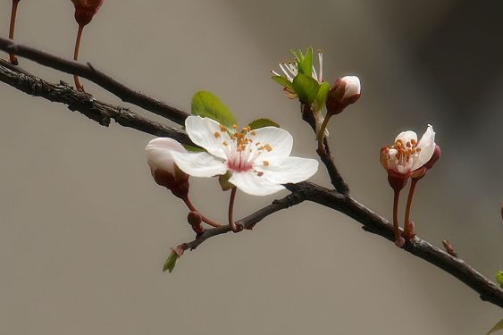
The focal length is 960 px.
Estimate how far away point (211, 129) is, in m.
0.164
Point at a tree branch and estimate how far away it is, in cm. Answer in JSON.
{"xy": [255, 218], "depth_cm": 16.1}
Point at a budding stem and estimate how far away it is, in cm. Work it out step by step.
Pixel: (77, 57)
Edges: (78, 90), (80, 23)
Size in pixels = √((80 - 78)² + (90 - 23)²) = 67 px
Physical size ≈ 1.1 cm
Distance = focal length · physical size / size in pixels = 960 · 1.1 / 67 = 15.8 cm
